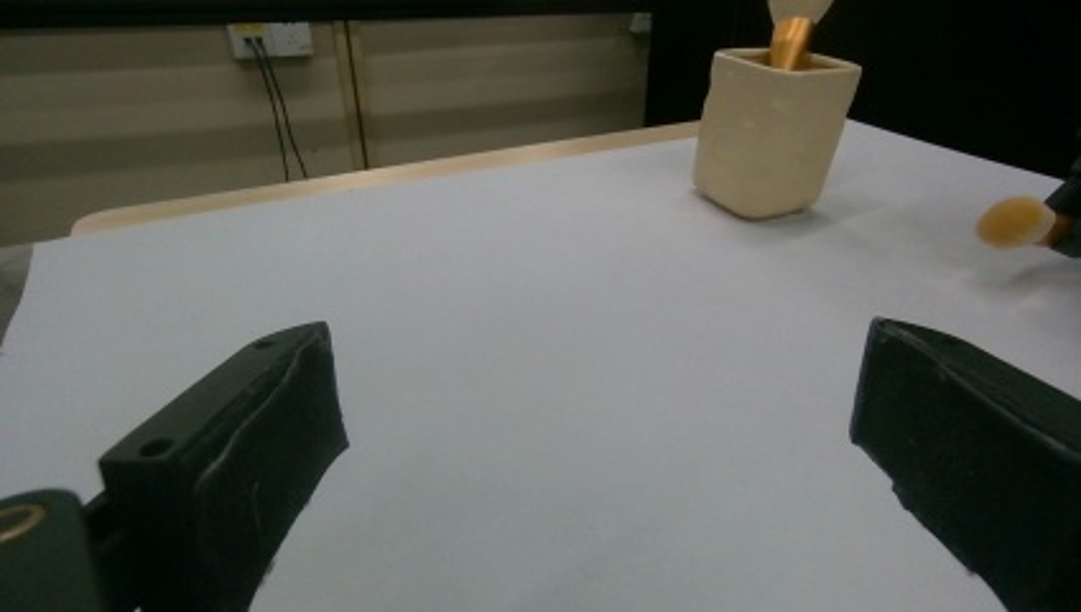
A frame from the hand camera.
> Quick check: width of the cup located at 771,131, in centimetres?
9.7 cm.
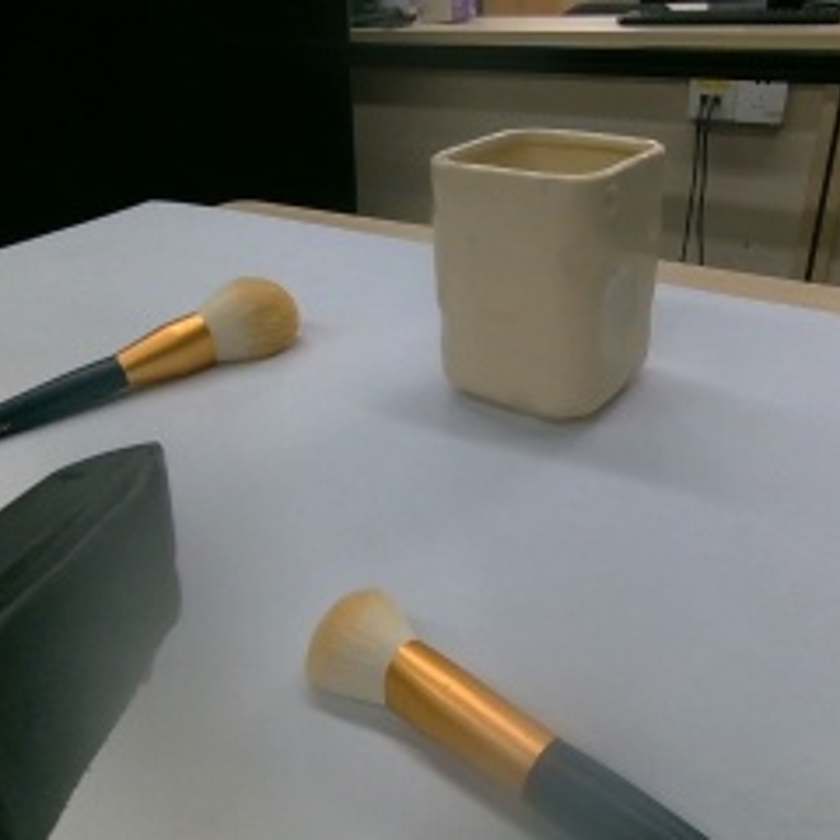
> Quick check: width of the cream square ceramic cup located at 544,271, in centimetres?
9.7 cm.
